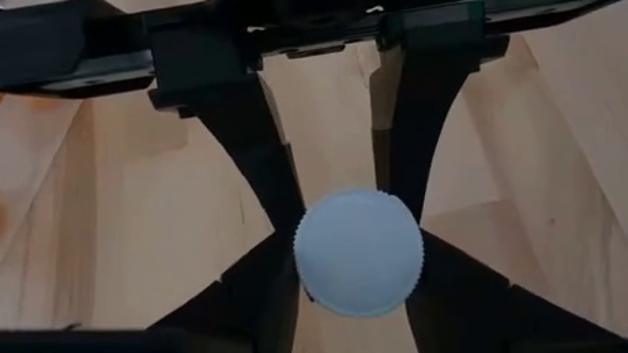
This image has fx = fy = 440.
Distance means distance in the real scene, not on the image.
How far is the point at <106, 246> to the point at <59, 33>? 193 mm.
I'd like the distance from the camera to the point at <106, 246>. 271 mm.
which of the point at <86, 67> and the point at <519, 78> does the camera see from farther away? The point at <519, 78>.
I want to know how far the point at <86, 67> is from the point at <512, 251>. 208 mm.
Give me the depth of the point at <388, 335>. 220 mm.
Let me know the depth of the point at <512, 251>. 226 mm.
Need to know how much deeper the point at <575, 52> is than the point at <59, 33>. 160 mm.
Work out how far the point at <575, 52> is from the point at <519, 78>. 39 mm.
